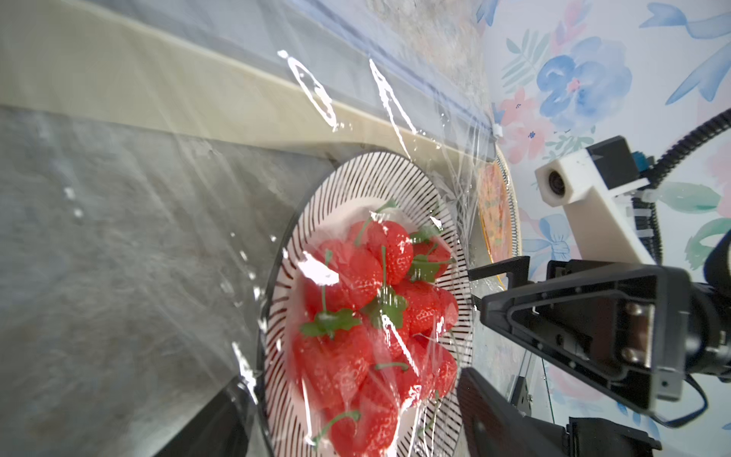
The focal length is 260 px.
(1) How far does pixel (62, 276) lie from the point of view of this shot? Use m.
Solution: That's 0.083 m.
(2) camera distance: pixel (568, 337) less than pixel (235, 282)?
Solution: no
(3) Distance of pixel (620, 148) from the lens? Use m.
Solution: Depth: 0.172 m.
(4) Is the distance from the camera to pixel (500, 155) smaller than the distance from the camera to pixel (537, 18)?
Solution: yes
(5) From the camera, how far is pixel (155, 416)? Use m.
Solution: 0.096 m.
